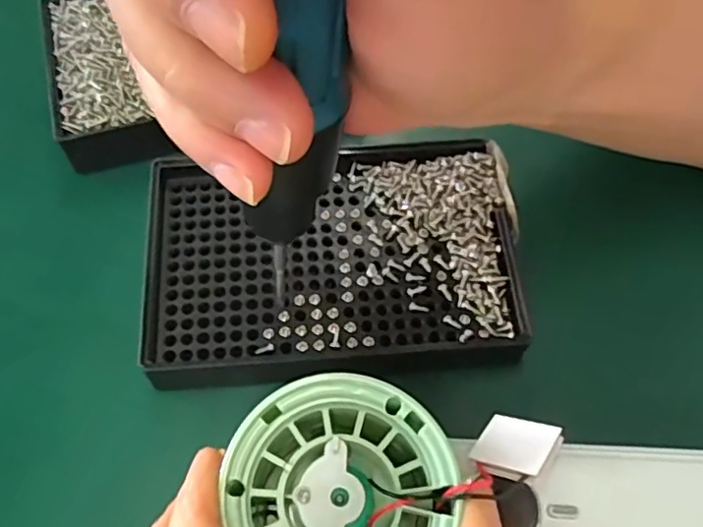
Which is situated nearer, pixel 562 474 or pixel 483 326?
pixel 562 474

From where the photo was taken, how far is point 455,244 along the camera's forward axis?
24.1 centimetres

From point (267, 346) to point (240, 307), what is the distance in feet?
0.062

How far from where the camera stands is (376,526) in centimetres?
16.8

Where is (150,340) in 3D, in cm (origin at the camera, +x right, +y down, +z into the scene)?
(-7.0, 2.7, 21.6)

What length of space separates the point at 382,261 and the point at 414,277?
0.045 feet

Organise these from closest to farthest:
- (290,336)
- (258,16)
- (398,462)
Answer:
1. (258,16)
2. (398,462)
3. (290,336)

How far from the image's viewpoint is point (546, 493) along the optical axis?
17.7cm

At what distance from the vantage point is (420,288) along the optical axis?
9.21 inches

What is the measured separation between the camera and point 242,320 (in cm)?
22.8

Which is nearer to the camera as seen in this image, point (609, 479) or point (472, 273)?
point (609, 479)

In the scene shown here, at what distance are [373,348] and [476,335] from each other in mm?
37

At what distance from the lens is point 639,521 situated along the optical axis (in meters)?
0.175

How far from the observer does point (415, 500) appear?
0.166 meters

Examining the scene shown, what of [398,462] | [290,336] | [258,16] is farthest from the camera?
[290,336]

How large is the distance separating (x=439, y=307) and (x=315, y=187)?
0.266 feet

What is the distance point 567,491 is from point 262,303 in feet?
0.388

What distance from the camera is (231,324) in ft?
0.746

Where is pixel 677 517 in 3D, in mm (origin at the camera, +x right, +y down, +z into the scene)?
(90, 70, 176)

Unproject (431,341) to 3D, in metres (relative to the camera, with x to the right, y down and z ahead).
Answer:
(0.028, 0.028, 0.226)

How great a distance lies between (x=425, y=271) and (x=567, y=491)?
0.299 ft

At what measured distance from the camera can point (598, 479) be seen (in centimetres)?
17.9

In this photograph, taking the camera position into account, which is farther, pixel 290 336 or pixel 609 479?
pixel 290 336
